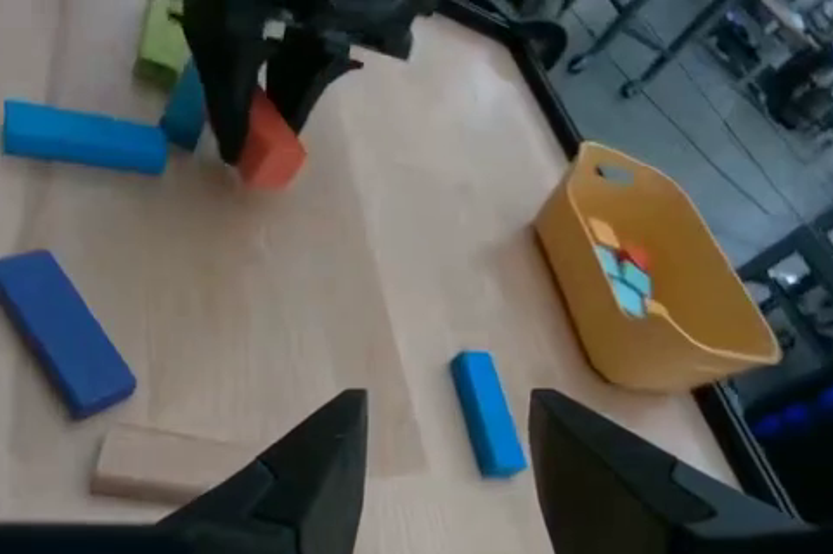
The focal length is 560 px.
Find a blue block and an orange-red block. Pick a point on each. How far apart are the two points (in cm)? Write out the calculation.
Blue block: at (85, 366), depth ≈ 22.9 cm
Orange-red block: at (274, 154), depth ≈ 30.6 cm
Gap across the image ≈ 12.4 cm
Depth gap = 30.6 - 22.9 = 7.7 cm
Straight-line distance = sqrt(gap across the image^2 + depth gap^2) = sqrt(12.4^2 + 7.7^2) = 14.6 cm
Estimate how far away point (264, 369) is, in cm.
28.8
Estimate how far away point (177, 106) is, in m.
0.333
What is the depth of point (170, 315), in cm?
27.7
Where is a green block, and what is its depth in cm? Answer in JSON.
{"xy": [161, 49], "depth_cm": 36.1}
